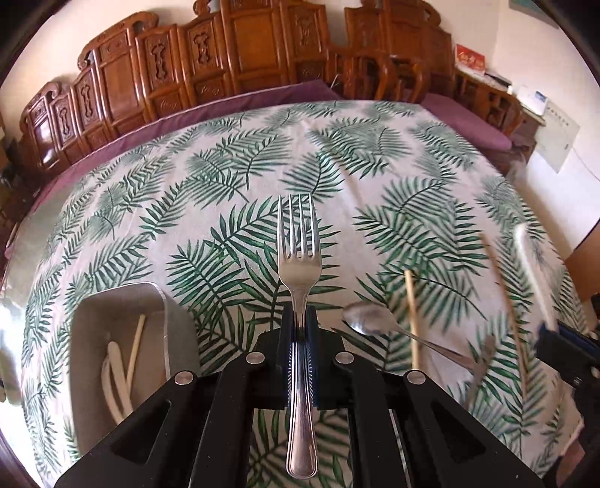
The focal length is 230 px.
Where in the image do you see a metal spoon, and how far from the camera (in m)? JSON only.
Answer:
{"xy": [365, 319], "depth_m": 0.182}

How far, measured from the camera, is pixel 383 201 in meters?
0.257

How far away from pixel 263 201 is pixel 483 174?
386mm

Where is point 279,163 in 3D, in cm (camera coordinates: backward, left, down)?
(-30.6, 2.8, -12.9)

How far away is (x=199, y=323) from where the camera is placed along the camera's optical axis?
185 millimetres

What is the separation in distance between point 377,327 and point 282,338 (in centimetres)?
11.4

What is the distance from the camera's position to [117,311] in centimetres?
16.8

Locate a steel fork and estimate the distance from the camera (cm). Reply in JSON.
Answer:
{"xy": [300, 270], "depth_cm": 13.6}

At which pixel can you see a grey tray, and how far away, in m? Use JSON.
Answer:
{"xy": [180, 338], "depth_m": 0.143}

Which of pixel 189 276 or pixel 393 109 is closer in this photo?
pixel 189 276

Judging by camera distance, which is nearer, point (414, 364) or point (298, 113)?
point (414, 364)

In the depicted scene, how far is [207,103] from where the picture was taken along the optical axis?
0.835 meters

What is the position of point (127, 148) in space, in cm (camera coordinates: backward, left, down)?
(-67.5, 70.9, -44.0)

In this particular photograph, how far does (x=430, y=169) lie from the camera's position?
0.297 meters

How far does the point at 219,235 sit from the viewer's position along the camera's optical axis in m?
0.238

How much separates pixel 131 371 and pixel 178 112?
109.1 centimetres

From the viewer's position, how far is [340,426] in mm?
135

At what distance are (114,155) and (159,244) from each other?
0.837 m

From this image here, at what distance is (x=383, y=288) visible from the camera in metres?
0.197
